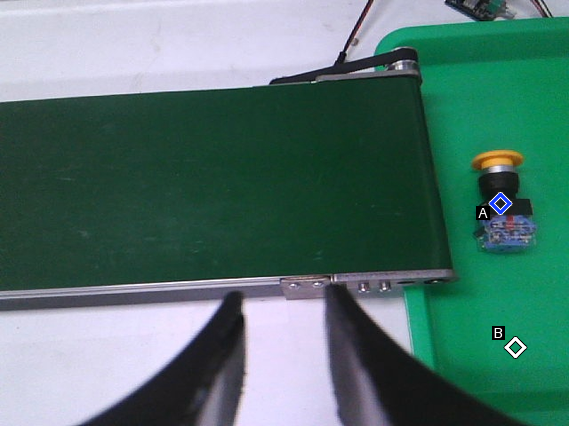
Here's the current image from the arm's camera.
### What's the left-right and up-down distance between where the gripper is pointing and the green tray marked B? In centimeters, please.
16.4 centimetres right, then 13.8 centimetres down.

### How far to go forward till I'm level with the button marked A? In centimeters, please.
21.1 centimetres.

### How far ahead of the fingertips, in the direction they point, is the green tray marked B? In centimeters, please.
16.4 centimetres.

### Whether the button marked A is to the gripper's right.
Yep.

